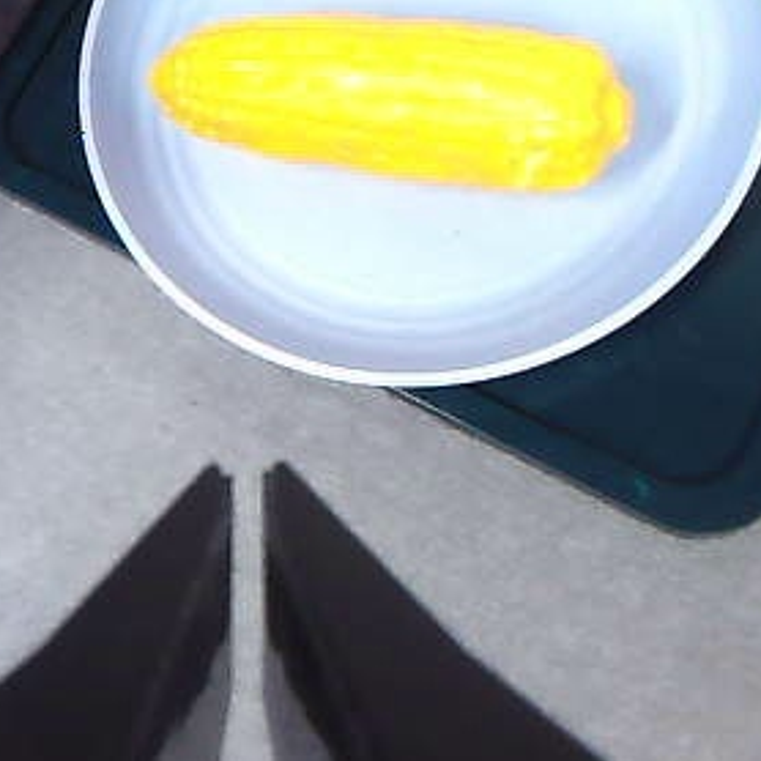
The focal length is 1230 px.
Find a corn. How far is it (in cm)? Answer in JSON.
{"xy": [417, 99], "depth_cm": 32.8}
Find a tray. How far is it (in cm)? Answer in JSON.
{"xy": [685, 414], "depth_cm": 33.0}
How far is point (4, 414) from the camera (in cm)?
37.3
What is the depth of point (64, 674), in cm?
8.1
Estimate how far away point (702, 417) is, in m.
0.329
